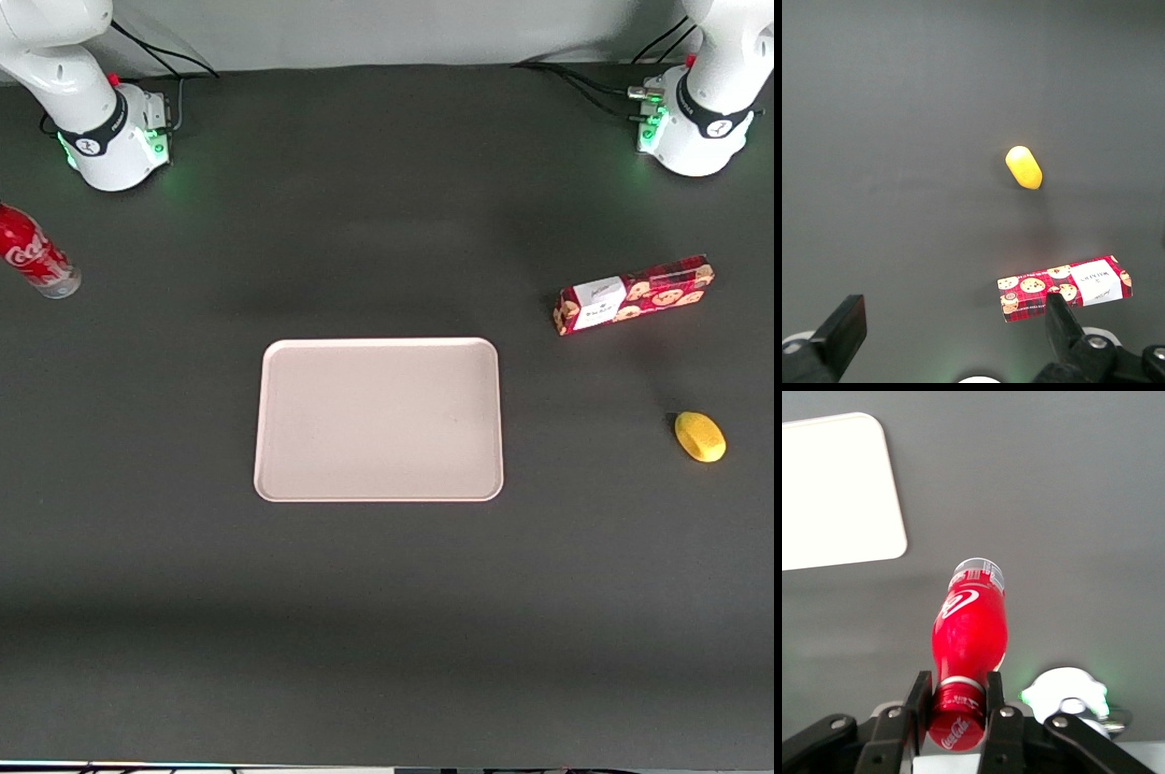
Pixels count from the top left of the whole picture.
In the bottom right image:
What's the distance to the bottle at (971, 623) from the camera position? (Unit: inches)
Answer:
6.5 in
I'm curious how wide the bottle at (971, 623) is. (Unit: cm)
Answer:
4.0 cm
